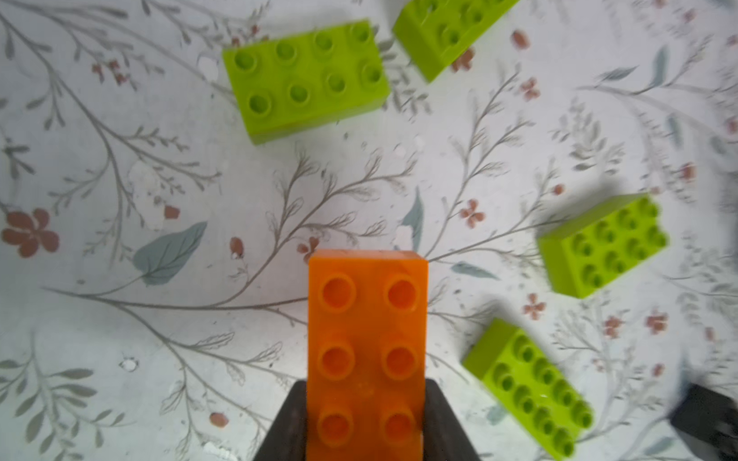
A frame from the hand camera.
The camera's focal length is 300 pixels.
the spot at (x=174, y=419) depth estimate: 0.126 m
camera depth of the orange lego brick at (x=366, y=321): 0.072 m
est. distance the spot at (x=580, y=119) to the orange lego brick at (x=366, y=321): 0.175 m
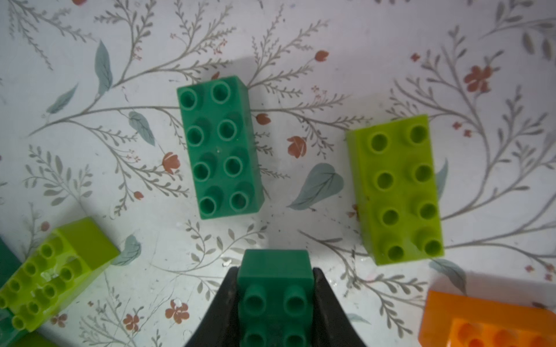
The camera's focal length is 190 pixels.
the held dark green brick at (x=275, y=300) depth estimate: 0.079 m
camera depth of the lime green brick at (x=393, y=188): 0.090 m
est. distance the orange brick at (x=487, y=321) to the spot at (x=269, y=108): 0.150 m
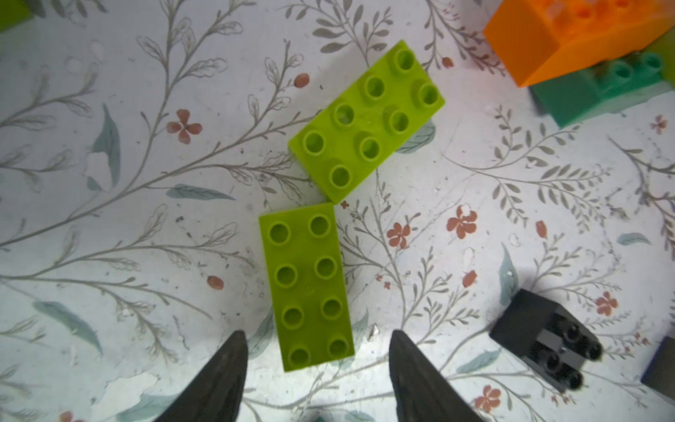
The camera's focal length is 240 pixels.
the lime green brick at (x=307, y=285) depth estimate: 0.094 m
camera depth of the spot at (x=73, y=215): 0.100 m
est. distance the spot at (x=376, y=346) to the spot at (x=258, y=357): 0.057 m
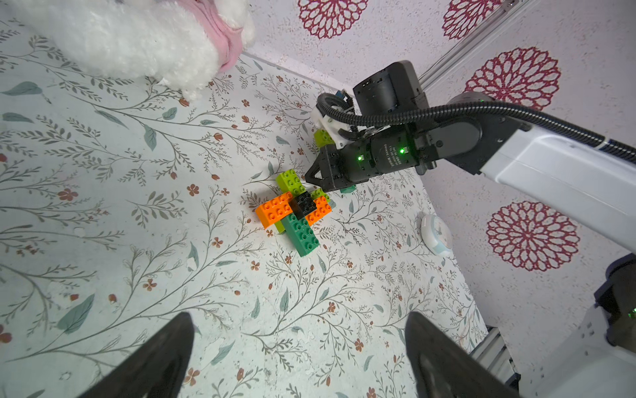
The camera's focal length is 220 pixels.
the spot at (x=363, y=303) depth estimate: 0.407 m
camera depth of the small black brick at (x=303, y=203): 0.352 m
est. distance the spot at (x=54, y=180) to the small black brick at (x=303, y=203): 0.294 m
